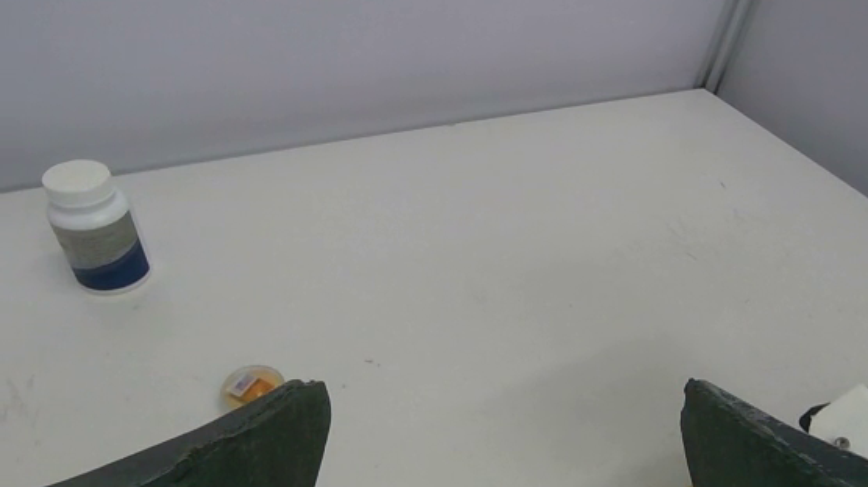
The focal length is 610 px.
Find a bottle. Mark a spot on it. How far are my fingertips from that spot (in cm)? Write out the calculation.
Where the fingertips would meet: pixel (500, 394), depth ≈ 14.9 cm
Bottle: pixel (91, 220), depth ≈ 40.0 cm
Forward = object depth - fingertip depth = 40.0 - 14.9 = 25.1 cm
Right of the fingertips ≈ -27.0 cm
Down from the fingertips ≈ -8.3 cm
Straight-line distance = sqrt(forward^2 + right^2 + down^2) = sqrt(25.1^2 + (-27.0)^2 + (-8.3)^2) = 37.8 cm
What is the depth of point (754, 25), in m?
0.809
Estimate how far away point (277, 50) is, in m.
0.561
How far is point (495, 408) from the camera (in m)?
0.422
